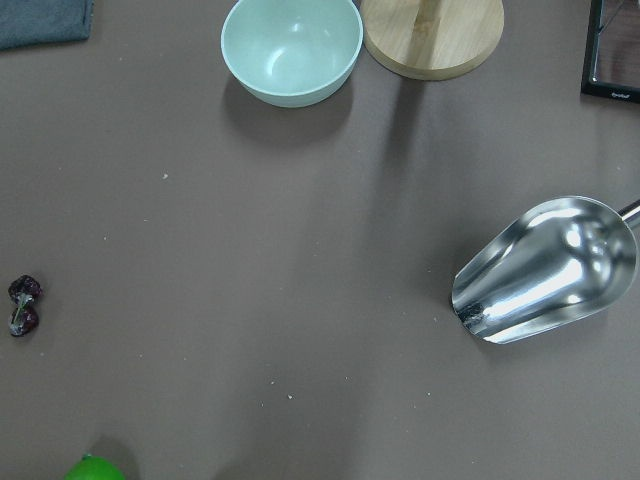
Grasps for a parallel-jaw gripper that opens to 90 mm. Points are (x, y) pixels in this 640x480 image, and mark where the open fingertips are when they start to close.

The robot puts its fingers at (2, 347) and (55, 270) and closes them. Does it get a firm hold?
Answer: Yes

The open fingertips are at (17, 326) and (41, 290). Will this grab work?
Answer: No

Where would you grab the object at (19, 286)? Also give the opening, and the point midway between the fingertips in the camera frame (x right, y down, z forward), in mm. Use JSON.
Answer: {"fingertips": [[25, 351], [28, 264]], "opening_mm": 83, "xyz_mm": [-278, 65, 436]}

